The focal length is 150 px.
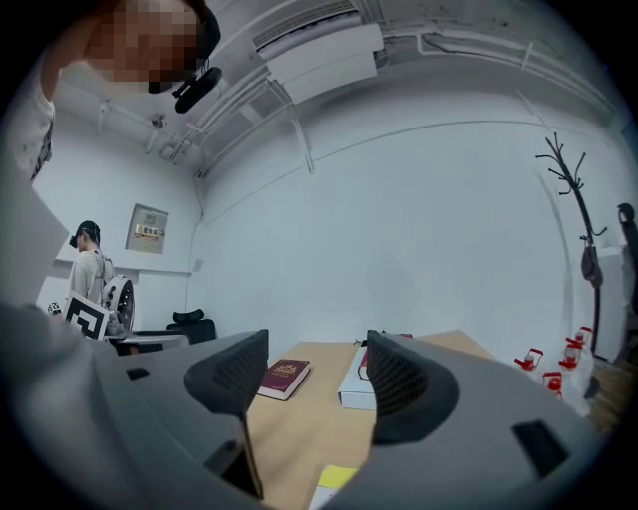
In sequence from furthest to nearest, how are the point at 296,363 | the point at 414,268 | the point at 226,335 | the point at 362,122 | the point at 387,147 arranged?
the point at 226,335 → the point at 362,122 → the point at 387,147 → the point at 414,268 → the point at 296,363

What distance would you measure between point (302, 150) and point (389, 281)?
48.48 inches

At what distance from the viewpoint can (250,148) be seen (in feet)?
4.93

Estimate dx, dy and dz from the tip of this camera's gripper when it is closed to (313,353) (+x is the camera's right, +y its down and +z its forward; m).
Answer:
(-0.017, 0.475, 0.644)

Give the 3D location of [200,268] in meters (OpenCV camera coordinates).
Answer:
(-1.476, 0.138, 1.624)

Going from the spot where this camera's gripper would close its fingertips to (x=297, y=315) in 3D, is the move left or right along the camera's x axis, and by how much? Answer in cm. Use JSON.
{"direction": "left", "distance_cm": 13.2}

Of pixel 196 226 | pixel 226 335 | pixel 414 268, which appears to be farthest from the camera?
pixel 196 226

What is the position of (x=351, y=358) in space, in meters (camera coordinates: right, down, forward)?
(0.160, 0.480, 0.633)

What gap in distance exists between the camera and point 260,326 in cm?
111.8

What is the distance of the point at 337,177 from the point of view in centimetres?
100.1

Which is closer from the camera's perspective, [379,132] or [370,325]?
[370,325]

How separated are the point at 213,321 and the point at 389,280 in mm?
1765

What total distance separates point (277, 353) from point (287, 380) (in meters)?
0.69

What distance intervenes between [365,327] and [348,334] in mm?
113

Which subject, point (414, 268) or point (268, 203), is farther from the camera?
point (268, 203)

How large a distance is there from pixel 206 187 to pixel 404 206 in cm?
249.6

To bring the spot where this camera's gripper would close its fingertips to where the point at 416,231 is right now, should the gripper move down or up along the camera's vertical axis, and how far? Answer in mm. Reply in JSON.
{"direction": "up", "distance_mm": 199}

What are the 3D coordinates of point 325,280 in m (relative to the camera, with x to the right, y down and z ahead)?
(0.048, 0.146, 0.945)

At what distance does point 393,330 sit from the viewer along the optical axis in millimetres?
744

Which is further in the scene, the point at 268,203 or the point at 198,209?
the point at 198,209

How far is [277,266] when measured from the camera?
1.11 m

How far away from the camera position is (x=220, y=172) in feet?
5.58

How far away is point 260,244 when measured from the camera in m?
1.21

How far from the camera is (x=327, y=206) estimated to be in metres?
1.00

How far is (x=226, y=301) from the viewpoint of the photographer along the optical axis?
132.9cm

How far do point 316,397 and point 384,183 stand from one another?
44.21 inches

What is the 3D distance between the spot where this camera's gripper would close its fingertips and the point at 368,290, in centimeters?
79.4
